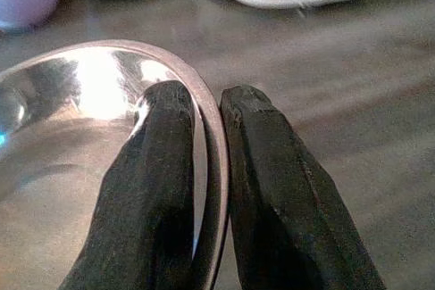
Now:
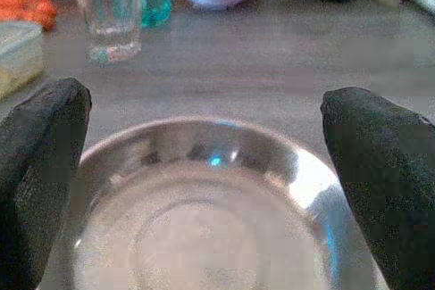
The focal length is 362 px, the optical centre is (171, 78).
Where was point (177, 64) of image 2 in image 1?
out of view
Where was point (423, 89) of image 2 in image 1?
[193, 57]
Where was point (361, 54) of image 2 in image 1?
[150, 40]
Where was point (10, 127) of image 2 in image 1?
on the gripper
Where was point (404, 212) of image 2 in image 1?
on the gripper
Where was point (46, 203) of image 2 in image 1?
on the gripper
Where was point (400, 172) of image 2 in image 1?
on the gripper
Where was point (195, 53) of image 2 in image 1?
out of view
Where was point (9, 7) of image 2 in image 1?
out of view
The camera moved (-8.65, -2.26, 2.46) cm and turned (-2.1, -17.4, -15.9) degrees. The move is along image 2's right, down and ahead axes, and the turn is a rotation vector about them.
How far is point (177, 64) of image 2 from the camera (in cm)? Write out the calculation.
Same point in image 1: out of view, so can't triangulate
Depth by eye ≈ 38.0 cm
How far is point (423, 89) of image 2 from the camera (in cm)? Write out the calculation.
Same point in image 1: (193, 57)
Lens distortion: small
Without the rotation = (193, 57) rotated by (2.1, 17.4, 15.9) degrees = (315, 65)
Shift in x = 315 - 423 = -108 px
Pixels from centre = 315 - 171 = 144 px
Depth = (focal length × move right - pixels from centre × move ahead) / shift = (362 × (-8.65) - 144 × 2.46) / (-108) = (-3131.3 - 354.24) / (-108) = -3485.54 / (-108) = 32.3 cm
